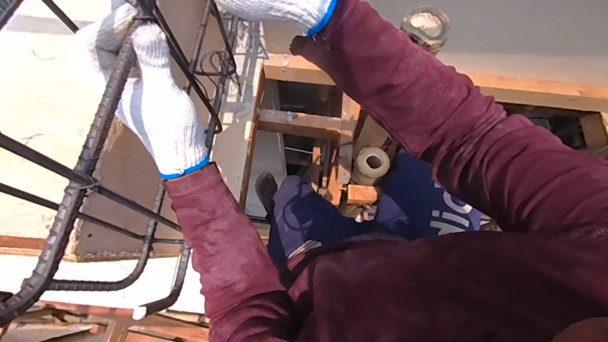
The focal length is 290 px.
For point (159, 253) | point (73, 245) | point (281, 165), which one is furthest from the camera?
point (281, 165)

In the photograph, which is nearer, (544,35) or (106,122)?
(106,122)

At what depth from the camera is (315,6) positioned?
239 mm

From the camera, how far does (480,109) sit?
29.3 centimetres

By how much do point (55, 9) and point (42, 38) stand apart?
7.26 inches

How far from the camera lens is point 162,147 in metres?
0.279

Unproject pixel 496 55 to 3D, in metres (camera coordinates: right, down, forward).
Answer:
(0.446, -0.266, 0.670)

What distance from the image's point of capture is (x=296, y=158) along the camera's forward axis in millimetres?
2937

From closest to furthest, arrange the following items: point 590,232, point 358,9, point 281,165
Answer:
point 590,232
point 358,9
point 281,165

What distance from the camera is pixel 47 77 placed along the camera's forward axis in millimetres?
366

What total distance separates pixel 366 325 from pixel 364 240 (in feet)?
0.832

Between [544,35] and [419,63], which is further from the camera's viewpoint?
[544,35]

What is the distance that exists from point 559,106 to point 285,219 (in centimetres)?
75.9

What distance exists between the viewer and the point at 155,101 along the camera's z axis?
0.261 metres

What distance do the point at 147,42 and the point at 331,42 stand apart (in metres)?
0.155

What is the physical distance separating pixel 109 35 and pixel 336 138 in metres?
0.552

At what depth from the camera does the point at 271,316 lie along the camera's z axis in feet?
1.000

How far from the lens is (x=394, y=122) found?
333 mm

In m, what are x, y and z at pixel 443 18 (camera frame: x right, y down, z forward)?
(0.166, -0.182, 0.344)

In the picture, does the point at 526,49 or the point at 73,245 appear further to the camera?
the point at 526,49

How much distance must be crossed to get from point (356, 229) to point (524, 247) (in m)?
0.323

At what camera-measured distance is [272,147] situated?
1507 millimetres

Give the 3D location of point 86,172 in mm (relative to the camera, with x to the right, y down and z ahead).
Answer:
(-151, 1, 202)
